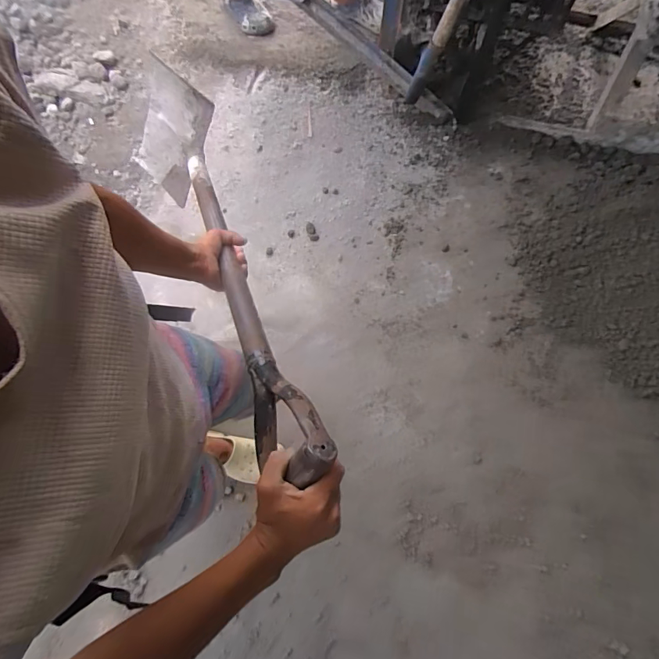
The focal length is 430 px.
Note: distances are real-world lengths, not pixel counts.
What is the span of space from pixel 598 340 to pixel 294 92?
1357mm

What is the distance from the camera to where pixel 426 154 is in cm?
152.2

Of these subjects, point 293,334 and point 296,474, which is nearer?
point 296,474

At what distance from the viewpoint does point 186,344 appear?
0.564 meters

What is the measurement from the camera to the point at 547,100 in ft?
5.241

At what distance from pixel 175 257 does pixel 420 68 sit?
1.148m

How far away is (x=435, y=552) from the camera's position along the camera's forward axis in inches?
44.86

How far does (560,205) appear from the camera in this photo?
4.788ft

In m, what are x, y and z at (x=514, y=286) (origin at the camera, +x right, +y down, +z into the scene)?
(0.579, -0.134, 1.363)

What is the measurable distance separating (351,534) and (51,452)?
110.4 centimetres

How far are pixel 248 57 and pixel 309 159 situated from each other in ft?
1.759

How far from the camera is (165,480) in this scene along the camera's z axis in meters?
0.370

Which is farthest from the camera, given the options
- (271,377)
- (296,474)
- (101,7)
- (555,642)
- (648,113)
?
(101,7)

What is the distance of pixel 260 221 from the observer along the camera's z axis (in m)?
1.434

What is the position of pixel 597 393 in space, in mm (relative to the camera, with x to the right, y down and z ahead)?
(784, 186, 1272)

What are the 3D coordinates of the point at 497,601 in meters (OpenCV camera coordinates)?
(0.422, 0.681, 1.090)

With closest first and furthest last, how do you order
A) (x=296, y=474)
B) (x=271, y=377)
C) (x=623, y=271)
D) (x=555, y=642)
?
1. (x=296, y=474)
2. (x=271, y=377)
3. (x=555, y=642)
4. (x=623, y=271)

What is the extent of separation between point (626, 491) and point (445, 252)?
33.42 inches

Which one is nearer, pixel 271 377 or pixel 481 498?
pixel 271 377

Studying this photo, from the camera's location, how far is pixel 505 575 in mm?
1119

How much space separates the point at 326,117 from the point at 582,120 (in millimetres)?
909

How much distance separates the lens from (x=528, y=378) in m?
1.280

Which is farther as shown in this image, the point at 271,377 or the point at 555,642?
the point at 555,642
